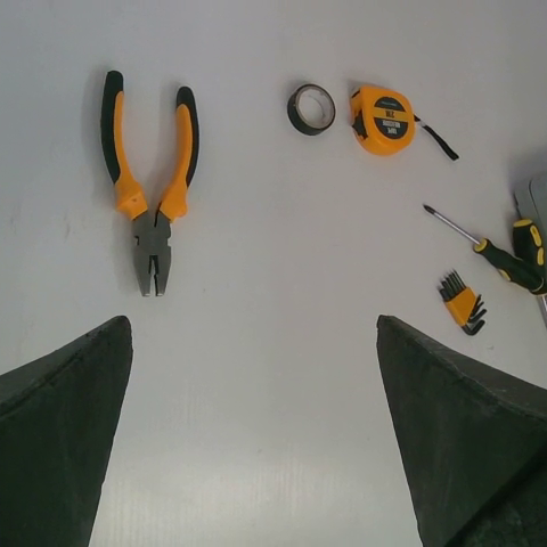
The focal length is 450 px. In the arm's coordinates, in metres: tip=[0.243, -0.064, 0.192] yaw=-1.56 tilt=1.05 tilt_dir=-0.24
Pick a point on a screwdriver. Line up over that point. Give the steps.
Screwdriver: at (523, 270)
Spot straight below the gripper: (156, 329)
Error right in the picture ≈ 0.370 m
Error up in the picture ≈ 0.056 m
Picture right, in the arm's axes = (cos(yaw), sin(yaw)) = (cos(-1.56), sin(-1.56)) = (0.011, -1.000)
Picture up, in the arm's axes = (-sin(yaw), cos(yaw)) = (1.000, 0.011)
Move = error right * picture right + error up * picture up = 0.370 * (0.011, -1.000) + 0.056 * (1.000, 0.011) = (0.060, -0.369) m
Target = tip + move = (0.243, -0.064) + (0.060, -0.369) = (0.303, -0.433) m
Distance to move = sqrt(0.060^2 + (-0.369)^2) = 0.374 m
Already lined up (within 0.02 m)? 0.374 >= 0.02, so no
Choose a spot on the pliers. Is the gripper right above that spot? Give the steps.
Pliers: at (150, 230)
Spot straight below the gripper: (156, 329)
Error right in the picture ≈ -0.008 m
Error up in the picture ≈ 0.068 m
Picture right, in the arm's axes = (cos(yaw), sin(yaw)) = (cos(-1.56), sin(-1.56)) = (0.011, -1.000)
Picture up, in the arm's axes = (-sin(yaw), cos(yaw)) = (1.000, 0.011)
Move = error right * picture right + error up * picture up = -0.008 * (0.011, -1.000) + 0.068 * (1.000, 0.011) = (0.068, 0.009) m
Target = tip + move = (0.243, -0.064) + (0.068, 0.009) = (0.311, -0.055) m
Distance to move = sqrt(0.068^2 + 0.009^2) = 0.069 m
Lined up (within 0.02 m)? 0.069 >= 0.02, so no
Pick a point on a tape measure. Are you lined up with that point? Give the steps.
Tape measure: at (384, 119)
Spot straight below the gripper: (156, 329)
Error right in the picture ≈ 0.197 m
Error up in the picture ≈ 0.187 m
Picture right, in the arm's axes = (cos(yaw), sin(yaw)) = (cos(-1.56), sin(-1.56)) = (0.011, -1.000)
Picture up, in the arm's axes = (-sin(yaw), cos(yaw)) = (1.000, 0.011)
Move = error right * picture right + error up * picture up = 0.197 * (0.011, -1.000) + 0.187 * (1.000, 0.011) = (0.189, -0.195) m
Target = tip + move = (0.243, -0.064) + (0.189, -0.195) = (0.432, -0.259) m
Distance to move = sqrt(0.189^2 + (-0.195)^2) = 0.272 m
Lined up (within 0.02 m)? 0.272 >= 0.02, so no
